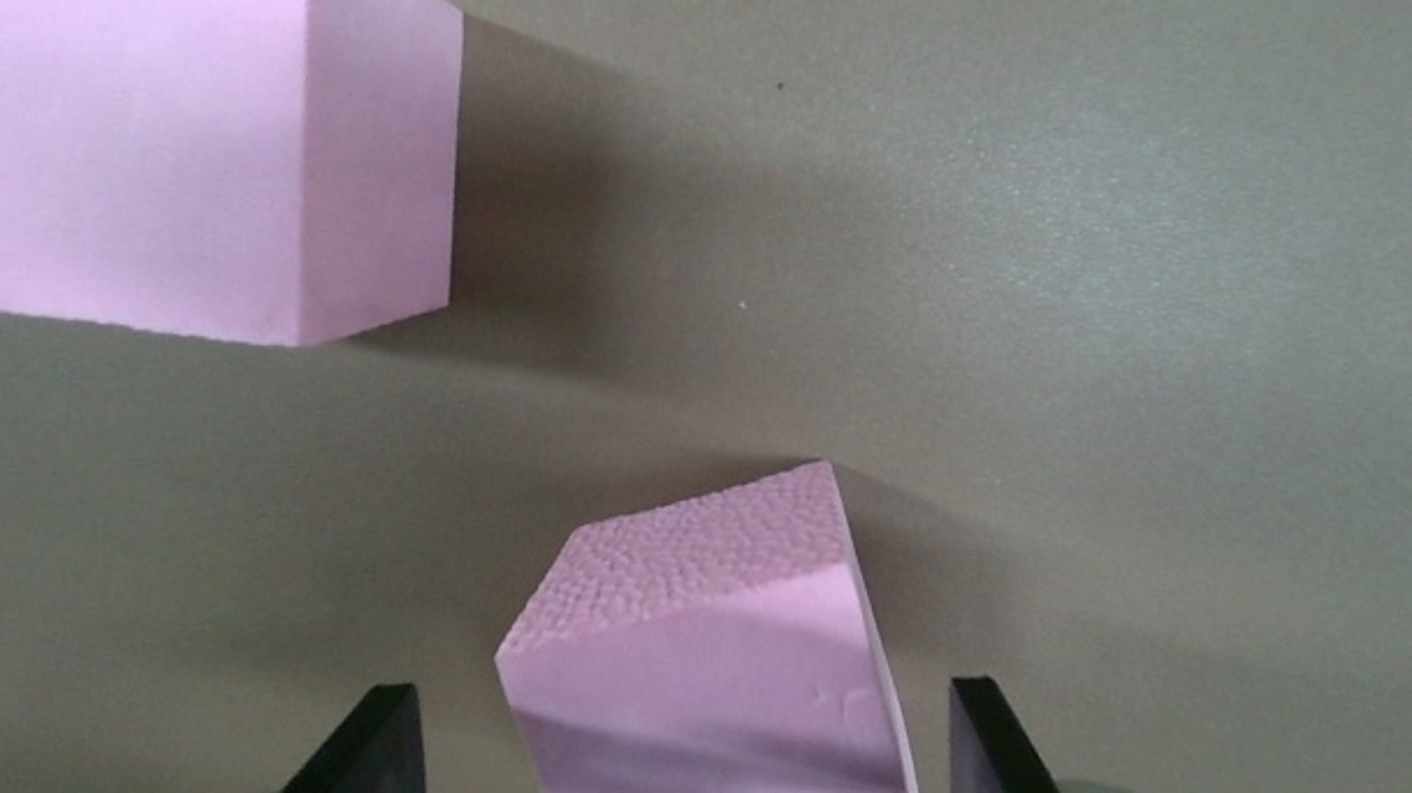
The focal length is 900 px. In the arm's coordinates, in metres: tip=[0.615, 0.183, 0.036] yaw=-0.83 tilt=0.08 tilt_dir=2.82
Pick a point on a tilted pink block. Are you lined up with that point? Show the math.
Tilted pink block: pixel (708, 736)
Where the gripper would land: (688, 692)
Error right in the picture ≈ 0.006 m
Error up in the picture ≈ 0.005 m, ignoring height (the point only appears below the landing spot because of the viewpoint)
Picture right, in the arm's axes = (cos(yaw), sin(yaw)) = (cos(-0.83), sin(-0.83)) = (0.675, -0.738)
Picture up, in the arm's axes = (-sin(yaw), cos(yaw)) = (0.738, 0.675)
Move = error right * picture right + error up * picture up = 0.006 * (0.675, -0.738) + 0.005 * (0.738, 0.675) = (0.008, -0.001) m
Target = tip + move = (0.615, 0.183) + (0.008, -0.001) = (0.623, 0.182) m
Distance to move = sqrt(0.008^2 + (-0.001)^2) = 0.008 m
Lined up (within 0.02 m)? 0.008 < 0.02, so yes
